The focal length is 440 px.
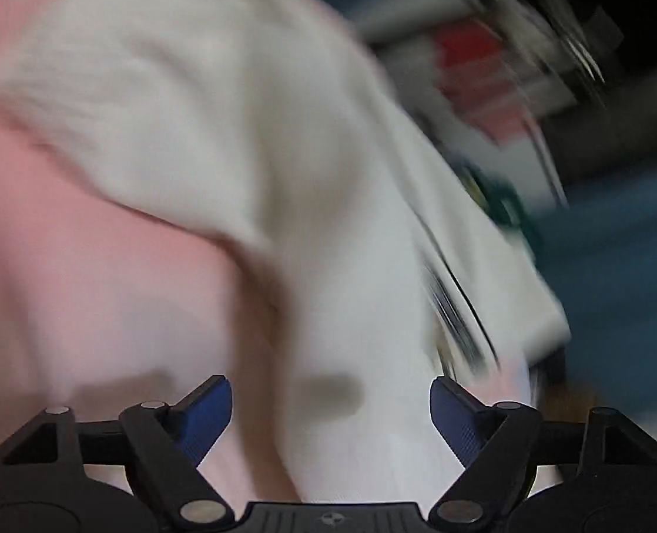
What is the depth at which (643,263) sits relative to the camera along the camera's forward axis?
4.779 feet

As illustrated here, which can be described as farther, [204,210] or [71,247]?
[204,210]

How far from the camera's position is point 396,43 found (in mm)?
936

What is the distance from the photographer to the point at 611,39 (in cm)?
137.9

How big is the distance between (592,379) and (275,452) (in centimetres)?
203.0

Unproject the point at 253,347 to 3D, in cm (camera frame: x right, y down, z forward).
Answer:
(-3.9, 4.2, 22.7)

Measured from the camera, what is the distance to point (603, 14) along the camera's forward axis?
4.433 feet

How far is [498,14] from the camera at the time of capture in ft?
2.761

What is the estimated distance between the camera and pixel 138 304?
0.183m

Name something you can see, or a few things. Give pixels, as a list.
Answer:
- white garment [235, 117]

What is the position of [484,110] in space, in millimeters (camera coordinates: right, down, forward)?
(473, -480, 1229)

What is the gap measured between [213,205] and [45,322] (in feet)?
0.327

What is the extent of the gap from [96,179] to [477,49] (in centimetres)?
127.9

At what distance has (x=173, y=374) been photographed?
0.188 meters

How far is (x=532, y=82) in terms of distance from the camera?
1.055 meters

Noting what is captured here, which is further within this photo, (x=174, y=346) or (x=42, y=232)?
(x=174, y=346)

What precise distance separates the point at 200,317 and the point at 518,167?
1681 millimetres

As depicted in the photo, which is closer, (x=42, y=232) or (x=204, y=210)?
(x=42, y=232)
